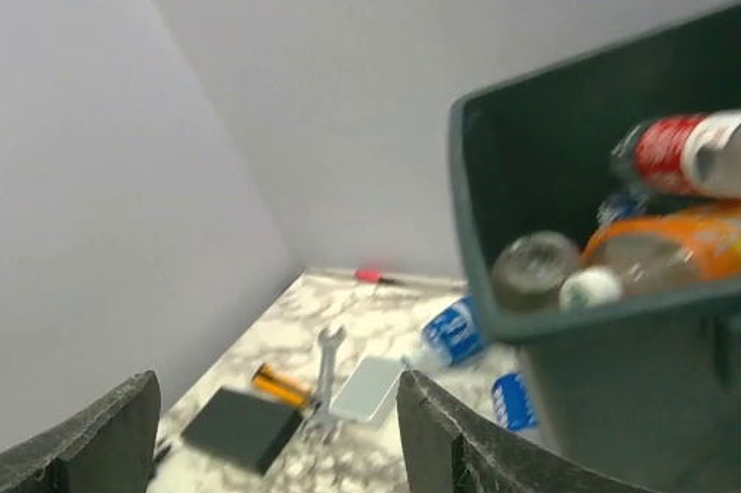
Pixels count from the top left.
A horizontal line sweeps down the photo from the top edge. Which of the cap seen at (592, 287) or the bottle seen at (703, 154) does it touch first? the bottle
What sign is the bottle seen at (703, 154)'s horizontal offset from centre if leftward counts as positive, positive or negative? negative
